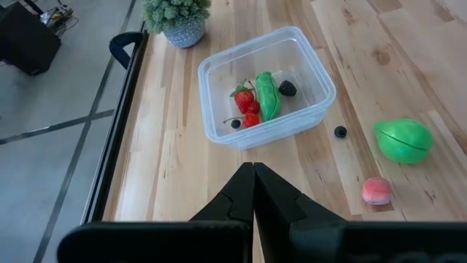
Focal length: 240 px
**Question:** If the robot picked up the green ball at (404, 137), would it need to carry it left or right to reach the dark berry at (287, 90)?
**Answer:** left

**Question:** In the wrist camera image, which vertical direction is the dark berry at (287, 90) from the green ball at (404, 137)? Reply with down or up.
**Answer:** up

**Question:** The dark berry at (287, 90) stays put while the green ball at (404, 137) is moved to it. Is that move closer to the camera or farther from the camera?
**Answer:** farther

